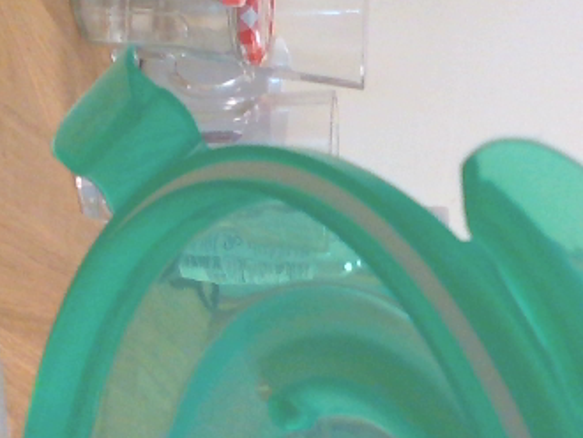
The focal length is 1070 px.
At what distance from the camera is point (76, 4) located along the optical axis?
0.556 m

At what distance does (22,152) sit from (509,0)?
0.362 metres

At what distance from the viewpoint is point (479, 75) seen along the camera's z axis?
778 millimetres

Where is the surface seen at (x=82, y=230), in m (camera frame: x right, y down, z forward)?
(-0.111, 0.006, 0.581)

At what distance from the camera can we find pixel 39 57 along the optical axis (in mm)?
508

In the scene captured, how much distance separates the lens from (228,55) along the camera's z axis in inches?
22.28

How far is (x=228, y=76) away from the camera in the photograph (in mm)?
615

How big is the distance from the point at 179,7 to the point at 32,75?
89mm

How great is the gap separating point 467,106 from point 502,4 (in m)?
0.119

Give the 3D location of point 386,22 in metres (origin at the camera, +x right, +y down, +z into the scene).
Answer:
(0.065, -0.137, 0.734)

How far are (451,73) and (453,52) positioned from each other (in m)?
0.025

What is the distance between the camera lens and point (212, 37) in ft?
1.836

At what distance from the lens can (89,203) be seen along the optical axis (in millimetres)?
577

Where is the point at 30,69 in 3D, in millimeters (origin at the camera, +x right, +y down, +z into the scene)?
(-119, -69, 498)

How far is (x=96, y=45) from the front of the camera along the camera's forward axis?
1.926 feet

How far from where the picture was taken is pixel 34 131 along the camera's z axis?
0.506 metres
